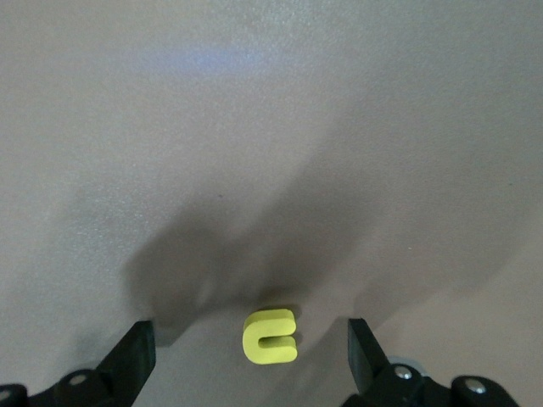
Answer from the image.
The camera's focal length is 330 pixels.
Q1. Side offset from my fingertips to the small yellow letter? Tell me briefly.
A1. Roughly 8 millimetres right.

